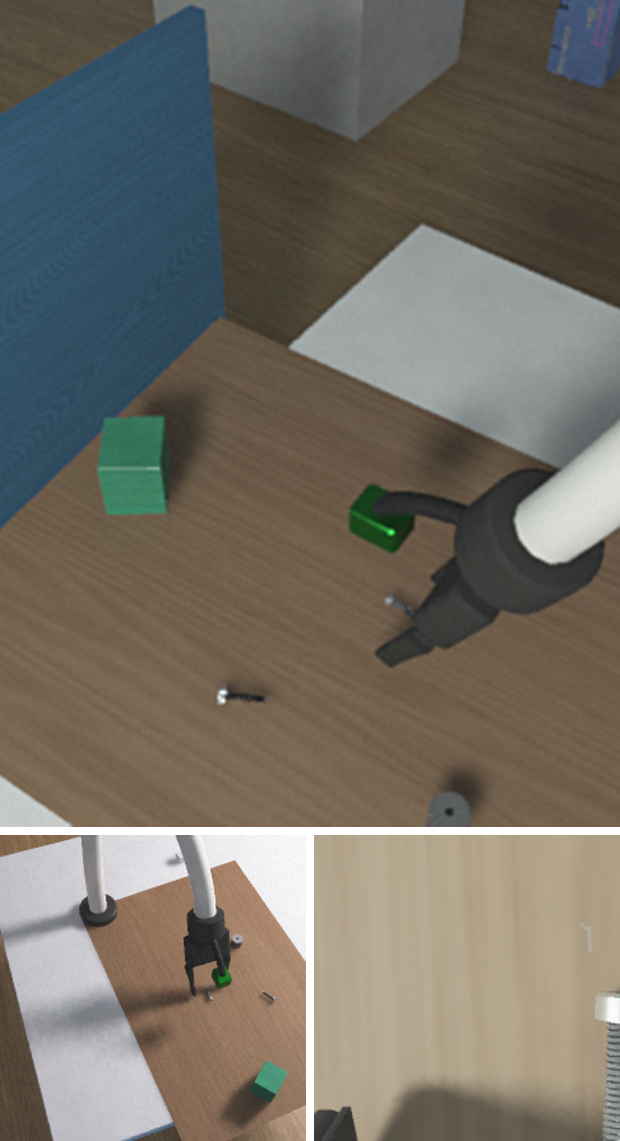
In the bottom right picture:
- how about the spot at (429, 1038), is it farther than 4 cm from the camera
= Yep.
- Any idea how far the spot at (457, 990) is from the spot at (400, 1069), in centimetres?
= 1.6
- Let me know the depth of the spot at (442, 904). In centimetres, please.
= 9.2
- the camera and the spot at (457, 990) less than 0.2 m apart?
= Yep.
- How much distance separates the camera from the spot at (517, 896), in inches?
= 3.5
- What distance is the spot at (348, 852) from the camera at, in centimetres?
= 9.4
